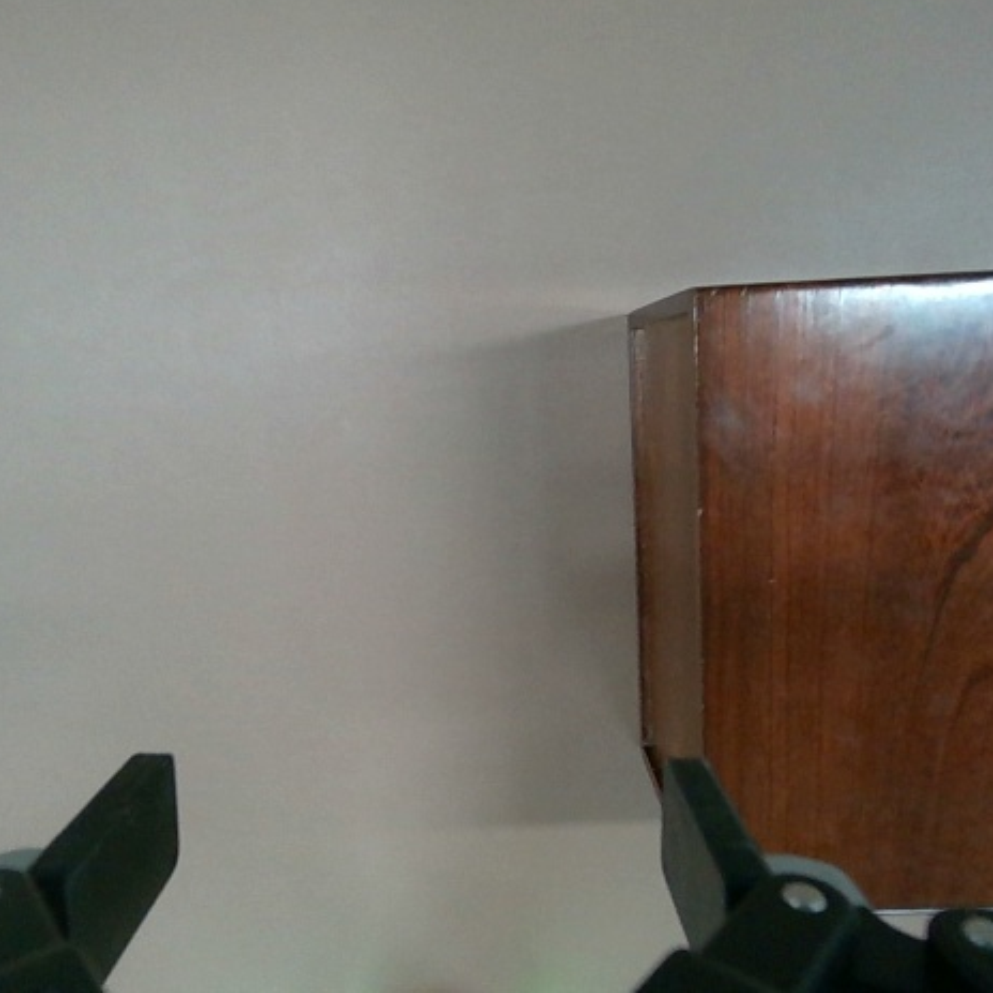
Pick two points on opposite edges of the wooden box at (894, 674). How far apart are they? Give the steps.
Physical span ≈ 33.5 cm
Edge pixels: (889, 280), (898, 903)
Apparent span = √((898 - 889)² + (903 - 280)²) = 623 px
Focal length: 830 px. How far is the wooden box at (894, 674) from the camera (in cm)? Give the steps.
Distance from the camera = focal length × physical span / apparent span = 830 × 33.5 / 623 = 44.6 cm
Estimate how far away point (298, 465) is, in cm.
64.4
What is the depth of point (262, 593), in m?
0.659
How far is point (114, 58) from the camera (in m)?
0.606
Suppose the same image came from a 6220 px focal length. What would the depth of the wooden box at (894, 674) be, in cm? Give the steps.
Distance from the camera = focal length × physical span / apparent span = 6220 × 33.5 / 623 = 334.5 cm
